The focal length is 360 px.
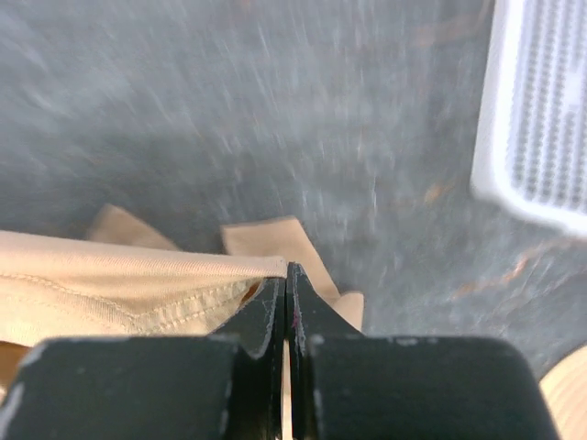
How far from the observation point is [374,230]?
1.171 ft

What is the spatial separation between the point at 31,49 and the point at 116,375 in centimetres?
45.7

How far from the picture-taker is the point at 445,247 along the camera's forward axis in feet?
1.174

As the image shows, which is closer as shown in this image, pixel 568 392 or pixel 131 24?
pixel 568 392

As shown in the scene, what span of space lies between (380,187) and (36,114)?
0.354 metres

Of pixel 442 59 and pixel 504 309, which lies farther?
pixel 442 59

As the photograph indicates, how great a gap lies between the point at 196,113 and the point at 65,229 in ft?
0.561

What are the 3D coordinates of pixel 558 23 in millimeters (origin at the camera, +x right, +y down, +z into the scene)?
(289, -215, 386)

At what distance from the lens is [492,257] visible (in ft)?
1.177

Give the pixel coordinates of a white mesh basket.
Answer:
[541,111]

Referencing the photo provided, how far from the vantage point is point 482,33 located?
38.8 cm

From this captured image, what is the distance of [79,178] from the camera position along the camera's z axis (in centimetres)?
35.0

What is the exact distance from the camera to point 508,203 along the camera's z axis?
363mm

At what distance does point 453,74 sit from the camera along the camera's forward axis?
381 mm

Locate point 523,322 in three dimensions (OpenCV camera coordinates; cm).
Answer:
(23.0, 10.1, 35.2)

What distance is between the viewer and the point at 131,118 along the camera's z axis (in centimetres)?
36.0

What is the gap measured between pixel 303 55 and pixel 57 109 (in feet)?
0.842
